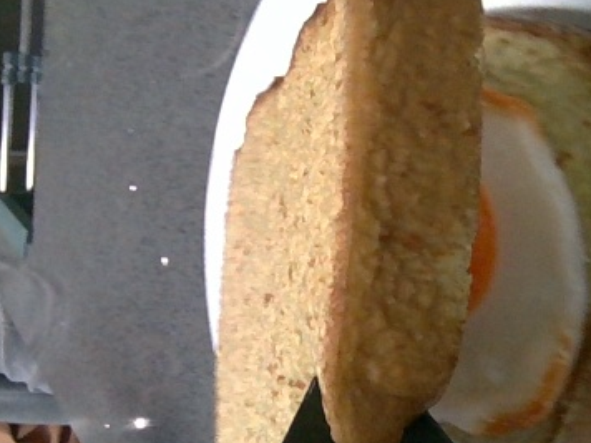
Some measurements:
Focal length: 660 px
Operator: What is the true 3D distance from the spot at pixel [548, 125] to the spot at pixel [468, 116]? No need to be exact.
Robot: Roughly 0.06 metres
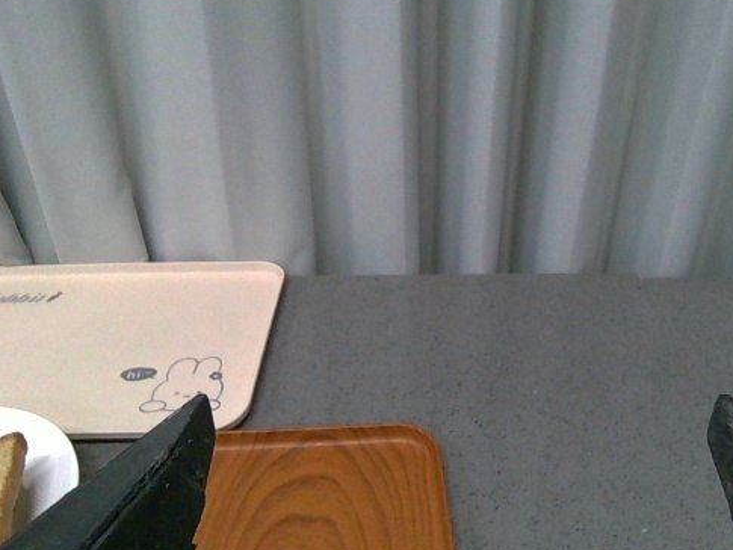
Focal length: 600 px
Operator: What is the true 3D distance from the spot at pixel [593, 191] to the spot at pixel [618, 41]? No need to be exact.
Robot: Roughly 0.16 metres
